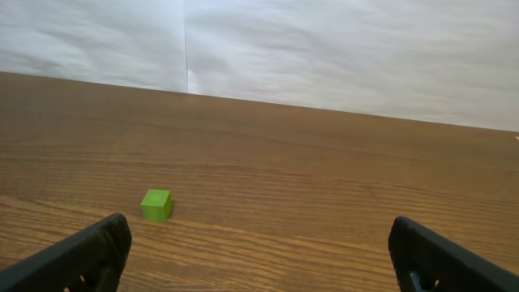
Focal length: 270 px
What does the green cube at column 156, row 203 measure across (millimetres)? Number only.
34
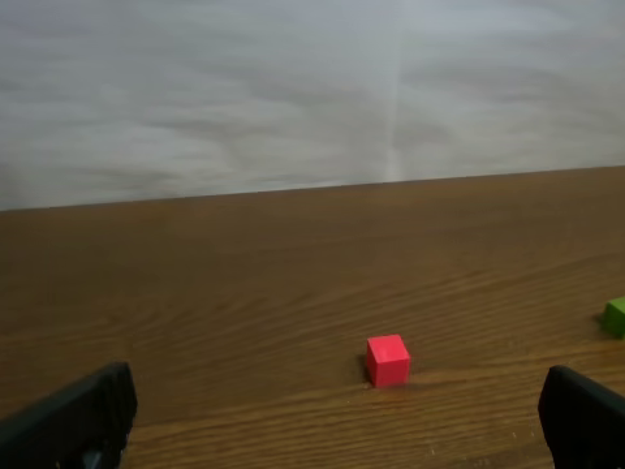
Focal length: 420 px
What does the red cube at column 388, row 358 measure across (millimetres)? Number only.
31
